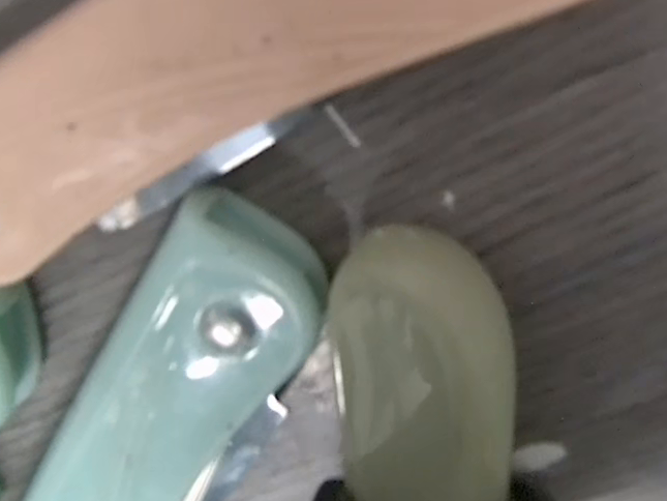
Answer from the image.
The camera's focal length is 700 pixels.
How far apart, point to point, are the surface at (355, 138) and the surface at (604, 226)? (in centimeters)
about 3.1 cm
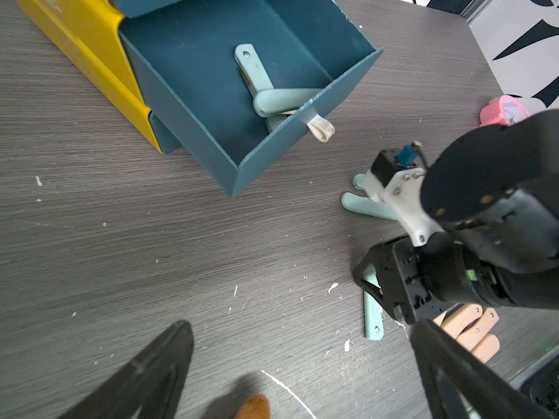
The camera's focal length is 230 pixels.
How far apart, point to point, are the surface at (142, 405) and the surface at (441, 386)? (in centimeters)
about 10.0 cm
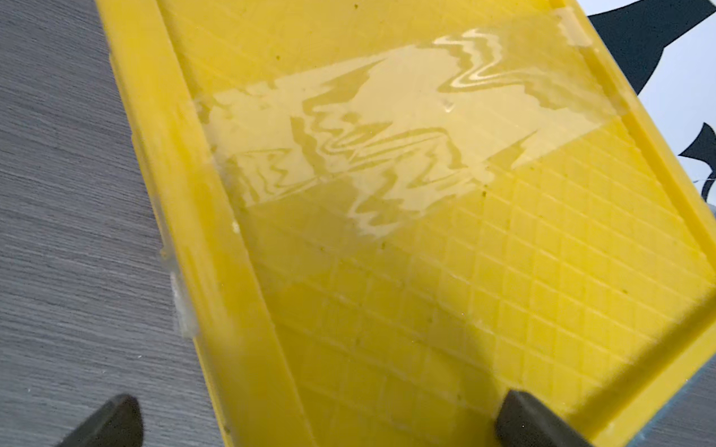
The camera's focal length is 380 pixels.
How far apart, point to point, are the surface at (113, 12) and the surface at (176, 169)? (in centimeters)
about 4.2 cm
